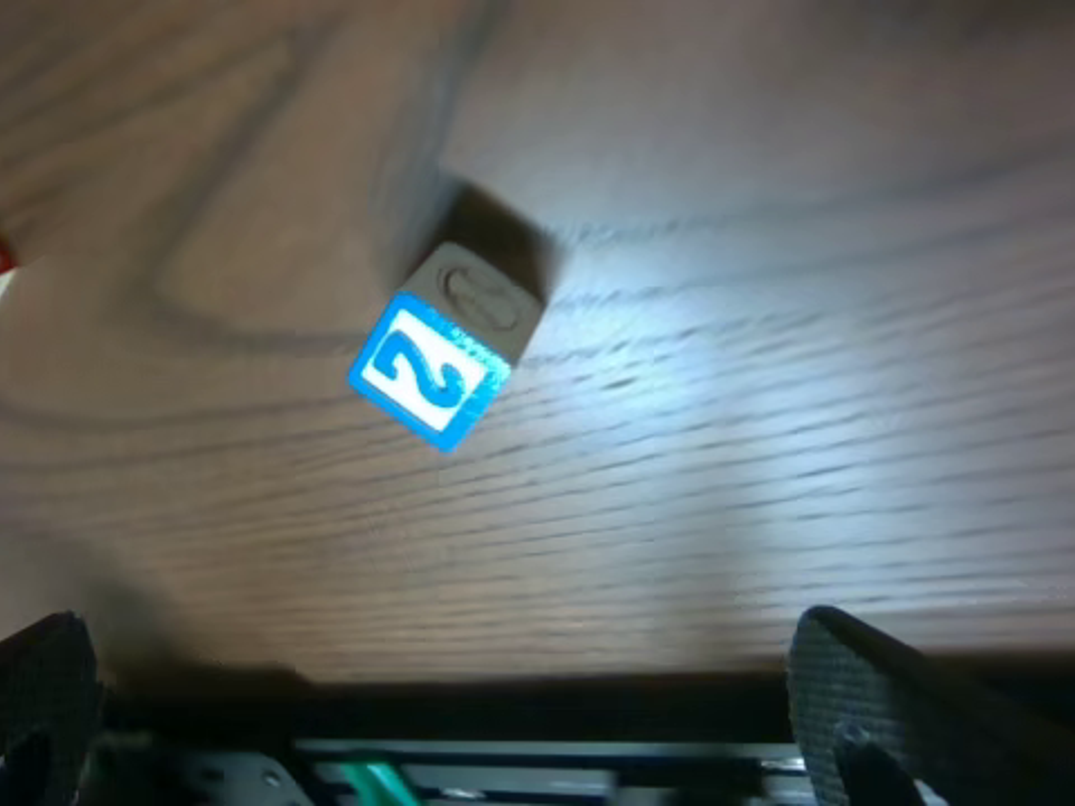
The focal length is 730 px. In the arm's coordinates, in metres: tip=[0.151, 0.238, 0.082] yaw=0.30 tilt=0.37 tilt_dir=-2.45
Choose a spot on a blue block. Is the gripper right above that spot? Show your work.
Blue block: pixel (431, 377)
Where the gripper would land: (576, 337)
Gap right in the picture ≈ -0.026 m
Gap up in the picture ≈ 0.001 m
Picture right, in the arm's axes = (cos(yaw), sin(yaw)) = (cos(0.30), sin(0.30)) = (0.955, 0.296)
Picture up, in the arm's axes = (-sin(yaw), cos(yaw)) = (-0.296, 0.955)
Move = gap right × picture right + gap up × picture up = -0.026 × (0.955, 0.296) + 0.001 × (-0.296, 0.955) = (-0.025, -0.007) m
New position = tip + move = (0.151, 0.238) + (-0.025, -0.007) = (0.126, 0.231) m
Length of the move = √((-0.025)² + (-0.007)²) = 0.026 m
Lined up (within 0.02 m)? 0.026 ≥ 0.02, so no
